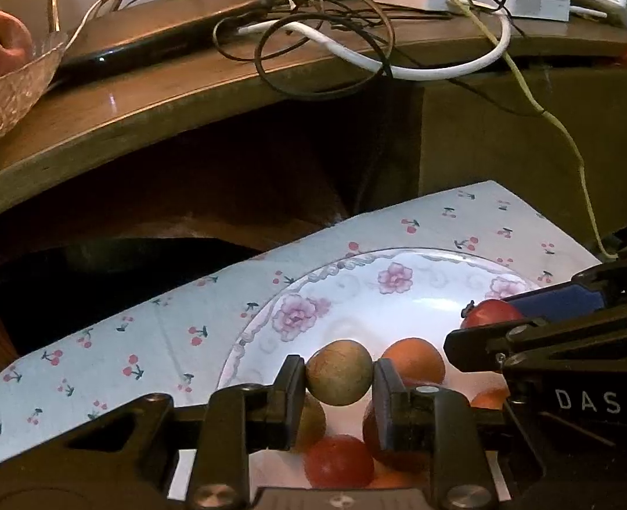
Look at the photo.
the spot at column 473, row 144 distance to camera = 32.0 cm
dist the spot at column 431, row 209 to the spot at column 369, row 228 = 5.2 cm
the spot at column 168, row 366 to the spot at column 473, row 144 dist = 27.4 cm
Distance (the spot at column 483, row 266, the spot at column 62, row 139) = 23.4 cm
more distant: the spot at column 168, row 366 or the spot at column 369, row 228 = The spot at column 369, row 228
